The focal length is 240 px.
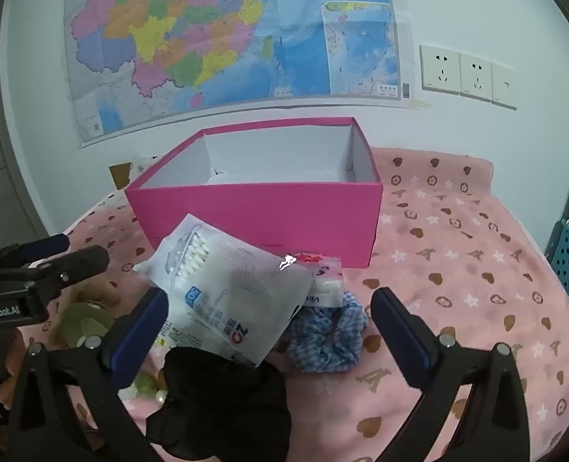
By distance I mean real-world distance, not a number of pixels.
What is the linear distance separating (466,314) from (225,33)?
0.57 m

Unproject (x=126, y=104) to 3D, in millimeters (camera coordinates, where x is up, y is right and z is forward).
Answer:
(322, -401, 457)

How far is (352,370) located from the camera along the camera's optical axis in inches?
6.53

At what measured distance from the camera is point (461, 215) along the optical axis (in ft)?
1.01

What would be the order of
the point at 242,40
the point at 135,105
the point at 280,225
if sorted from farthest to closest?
the point at 135,105
the point at 242,40
the point at 280,225

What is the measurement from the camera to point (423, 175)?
404mm

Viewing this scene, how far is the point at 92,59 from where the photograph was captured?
1.229ft

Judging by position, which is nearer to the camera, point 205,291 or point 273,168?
point 205,291

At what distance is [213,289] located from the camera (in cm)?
18.3

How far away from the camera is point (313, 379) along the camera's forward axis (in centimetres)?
16.4

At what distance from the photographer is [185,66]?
0.39 meters

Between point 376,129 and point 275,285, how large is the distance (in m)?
0.37

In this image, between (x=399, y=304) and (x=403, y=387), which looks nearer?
(x=399, y=304)

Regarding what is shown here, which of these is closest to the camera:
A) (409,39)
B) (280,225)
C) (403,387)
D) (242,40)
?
(403,387)

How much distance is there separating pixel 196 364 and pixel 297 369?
79 millimetres

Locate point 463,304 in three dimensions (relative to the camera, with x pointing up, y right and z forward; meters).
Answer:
(-0.078, 0.187, 0.192)

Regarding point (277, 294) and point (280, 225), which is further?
point (280, 225)

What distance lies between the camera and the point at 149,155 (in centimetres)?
53.7

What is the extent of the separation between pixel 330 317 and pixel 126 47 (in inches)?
26.97

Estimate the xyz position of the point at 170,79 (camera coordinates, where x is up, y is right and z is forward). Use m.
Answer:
(0.331, -0.245, 0.408)

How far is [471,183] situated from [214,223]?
482 millimetres

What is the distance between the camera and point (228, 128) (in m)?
0.42

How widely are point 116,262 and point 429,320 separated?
40.4 cm
